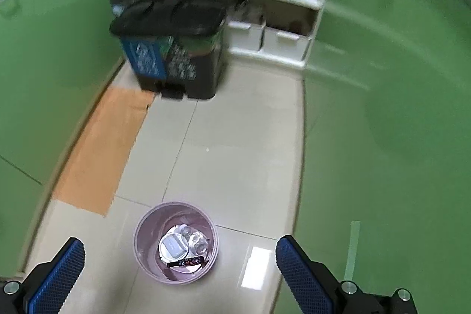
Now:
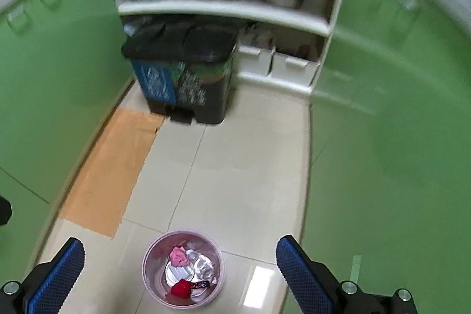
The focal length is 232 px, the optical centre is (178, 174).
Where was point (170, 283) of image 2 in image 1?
[164, 260]
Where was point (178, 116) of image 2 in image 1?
[169, 92]
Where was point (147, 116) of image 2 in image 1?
[138, 93]
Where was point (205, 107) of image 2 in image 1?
[195, 81]
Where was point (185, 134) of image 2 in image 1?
[176, 110]
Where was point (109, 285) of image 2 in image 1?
[104, 264]
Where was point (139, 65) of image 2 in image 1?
[127, 42]
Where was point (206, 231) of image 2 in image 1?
[199, 203]
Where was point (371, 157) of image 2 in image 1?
[365, 121]
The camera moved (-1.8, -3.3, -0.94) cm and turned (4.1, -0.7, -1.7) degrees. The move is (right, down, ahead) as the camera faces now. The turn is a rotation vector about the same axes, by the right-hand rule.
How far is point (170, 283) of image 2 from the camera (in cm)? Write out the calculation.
Same point in image 1: (164, 260)
Lens distortion: too large to triangulate
Depth by eye ~ 68.0 cm
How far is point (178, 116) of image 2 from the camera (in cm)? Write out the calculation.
Same point in image 1: (169, 92)
Lens distortion: small
Without the rotation = (169, 92) rotated by (-4.1, 0.7, 1.7) degrees = (174, 110)
Disparity in y = 110 - 116 = -6 px, too small to triangulate
Depth by eye ~ 101.0 cm
